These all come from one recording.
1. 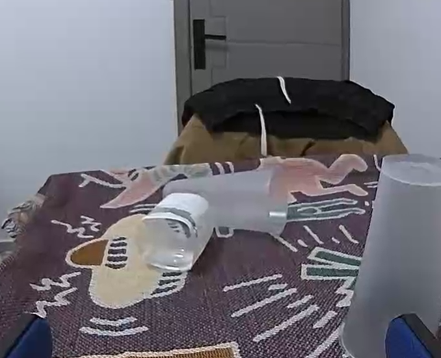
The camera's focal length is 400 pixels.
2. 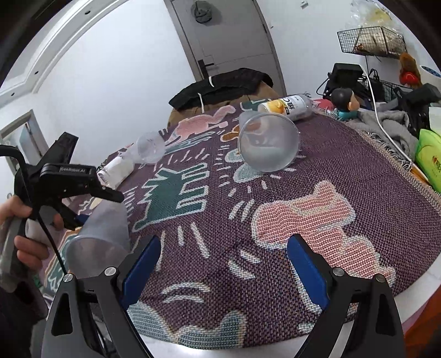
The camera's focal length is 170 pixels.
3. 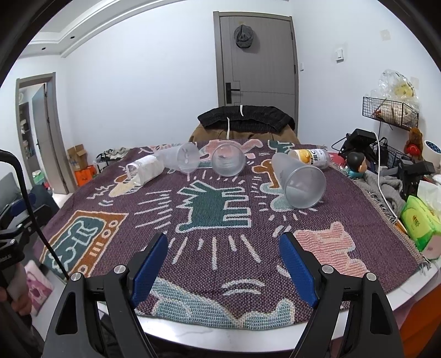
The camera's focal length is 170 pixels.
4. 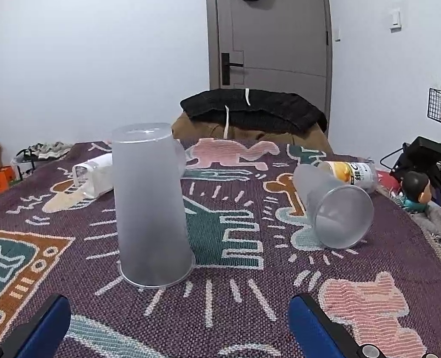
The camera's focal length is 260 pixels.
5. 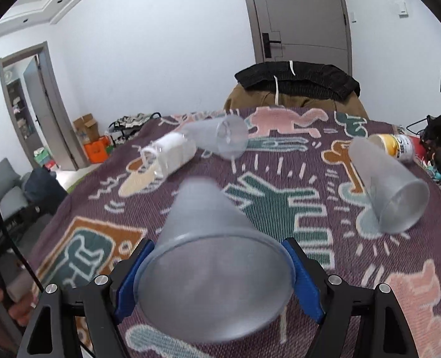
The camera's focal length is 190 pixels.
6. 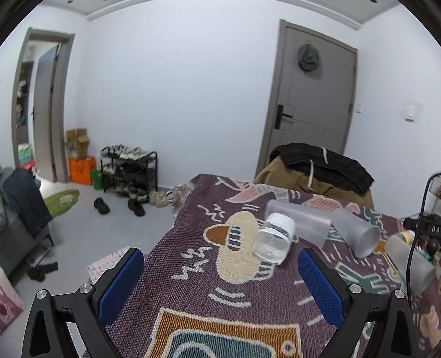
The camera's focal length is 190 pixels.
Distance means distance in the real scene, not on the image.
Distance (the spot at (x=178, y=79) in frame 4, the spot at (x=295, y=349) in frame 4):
1862 mm
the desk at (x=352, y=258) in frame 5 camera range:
170 mm
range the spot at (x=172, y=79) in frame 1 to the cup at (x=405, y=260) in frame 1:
1726 mm
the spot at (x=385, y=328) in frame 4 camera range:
189 mm
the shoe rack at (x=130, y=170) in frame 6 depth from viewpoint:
1771 mm
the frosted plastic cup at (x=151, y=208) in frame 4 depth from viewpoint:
224 mm
